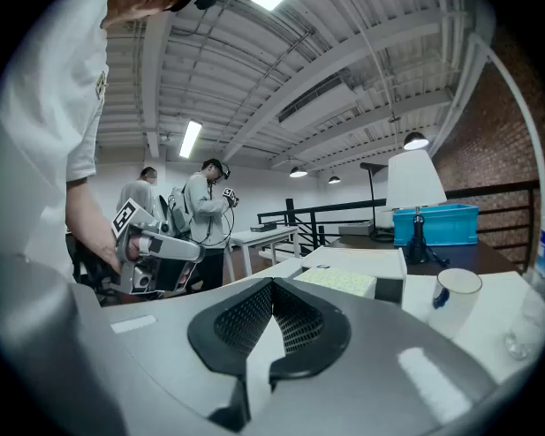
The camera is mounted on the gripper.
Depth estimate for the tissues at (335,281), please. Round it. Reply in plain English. Looks like 0.2 meters.
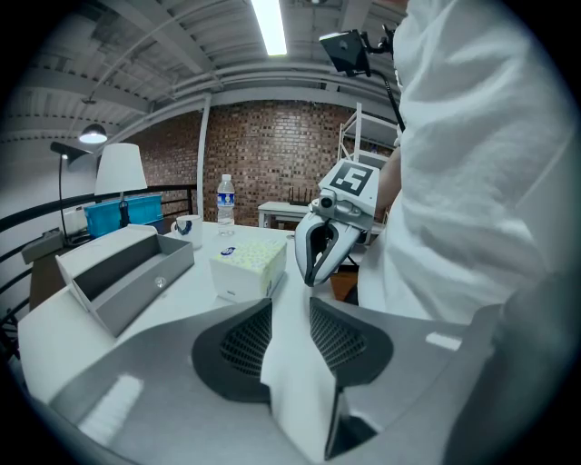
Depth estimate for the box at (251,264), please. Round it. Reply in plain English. Looks like 0.2 meters.
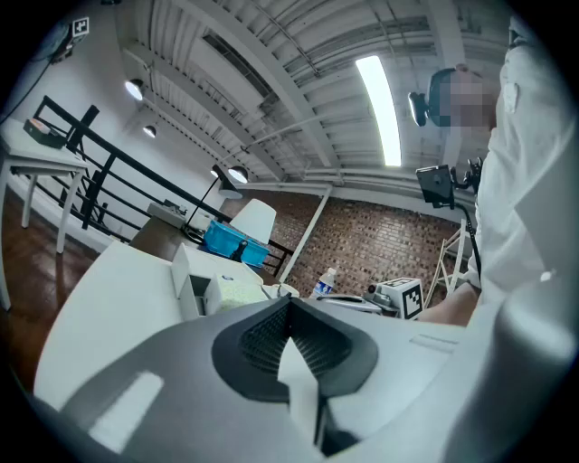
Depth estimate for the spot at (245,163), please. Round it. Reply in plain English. Looks like 4.4 meters.
